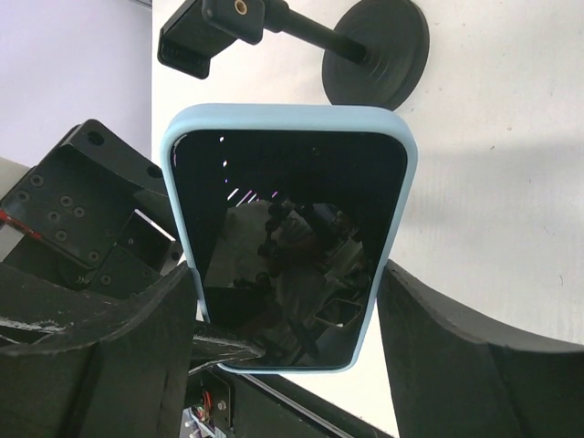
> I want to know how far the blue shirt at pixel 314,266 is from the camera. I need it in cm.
No blue shirt in view
> black phone stand visible? Yes or no?
Yes
